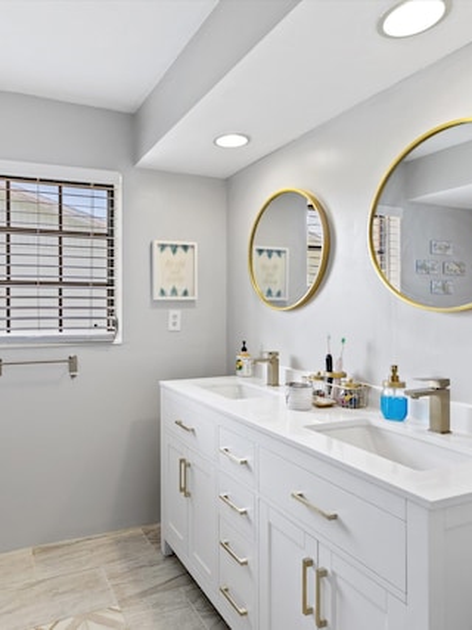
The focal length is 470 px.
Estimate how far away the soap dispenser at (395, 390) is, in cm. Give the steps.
Opposite edges: (395, 364), (394, 421)
Actual span: about 18.9 cm
Span in pixels = sqrt((395 - 394)^2 + (421 - 364)^2) = 57 px
Depth = focal length * actual span / span in pixels = 470 * 18.9 / 57 = 155.8 cm
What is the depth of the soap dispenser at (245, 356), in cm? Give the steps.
Opposite edges: (244, 340), (244, 376)
Actual span: about 19.2 cm
Span in pixels = 376 - 340 = 36 px
Depth = focal length * actual span / span in pixels = 470 * 19.2 / 36 = 250.7 cm
